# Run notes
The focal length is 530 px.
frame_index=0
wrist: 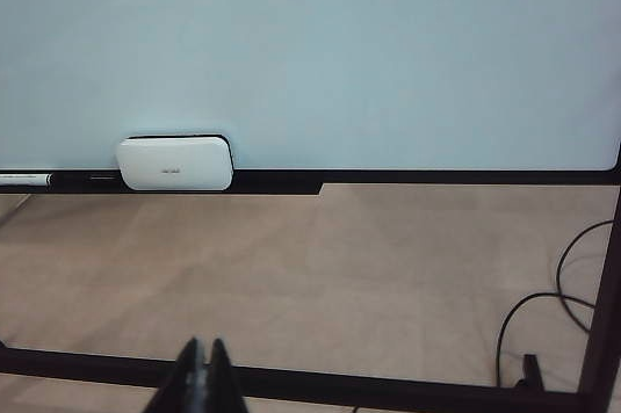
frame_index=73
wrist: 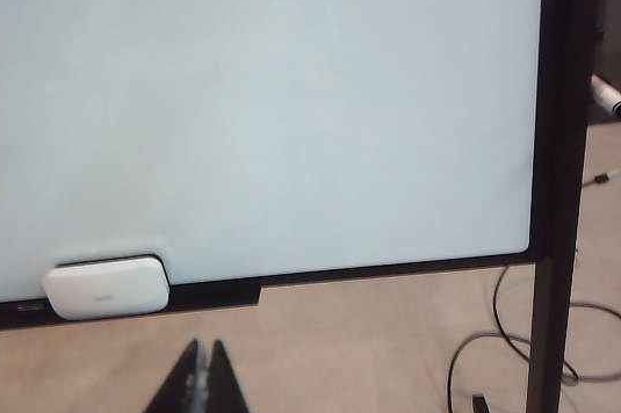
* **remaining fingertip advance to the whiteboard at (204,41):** 368 millimeters.
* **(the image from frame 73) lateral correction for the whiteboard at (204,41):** Left by 43 millimeters.
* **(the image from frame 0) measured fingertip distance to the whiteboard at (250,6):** 429 millimeters.
